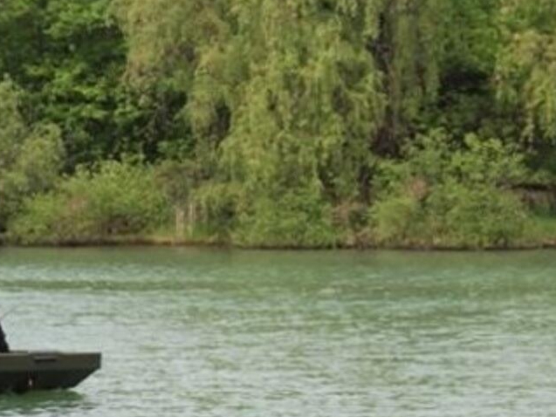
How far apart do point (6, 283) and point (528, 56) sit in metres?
24.0

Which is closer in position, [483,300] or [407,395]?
[407,395]

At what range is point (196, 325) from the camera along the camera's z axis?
125 ft

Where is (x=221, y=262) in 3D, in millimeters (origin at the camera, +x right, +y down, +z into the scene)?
(-1693, 1603, 59681)

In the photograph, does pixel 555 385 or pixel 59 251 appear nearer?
pixel 555 385

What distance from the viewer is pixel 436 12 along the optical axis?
68.4 meters

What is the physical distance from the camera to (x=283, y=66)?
6564 cm

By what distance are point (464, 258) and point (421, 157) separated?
8949 millimetres

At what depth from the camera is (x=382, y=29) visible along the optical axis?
68.7 meters

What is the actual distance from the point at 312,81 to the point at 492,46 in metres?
13.7

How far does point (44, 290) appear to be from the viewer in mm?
47887

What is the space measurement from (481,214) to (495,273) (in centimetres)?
1418

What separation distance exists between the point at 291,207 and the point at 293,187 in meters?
0.71

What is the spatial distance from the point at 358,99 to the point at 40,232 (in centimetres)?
1285

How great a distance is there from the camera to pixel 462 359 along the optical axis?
31.7 m

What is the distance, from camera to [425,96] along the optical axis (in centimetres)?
7121

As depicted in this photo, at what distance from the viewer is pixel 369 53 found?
67288mm

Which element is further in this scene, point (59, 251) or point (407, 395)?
point (59, 251)

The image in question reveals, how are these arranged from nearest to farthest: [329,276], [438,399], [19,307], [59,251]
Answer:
1. [438,399]
2. [19,307]
3. [329,276]
4. [59,251]

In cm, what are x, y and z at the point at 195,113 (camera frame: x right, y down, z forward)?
(-283, -326, 6885)

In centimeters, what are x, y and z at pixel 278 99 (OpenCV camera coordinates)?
(2, -356, 6566)

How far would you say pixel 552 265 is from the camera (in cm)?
5595

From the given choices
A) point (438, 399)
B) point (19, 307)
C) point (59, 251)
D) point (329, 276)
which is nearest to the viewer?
point (438, 399)
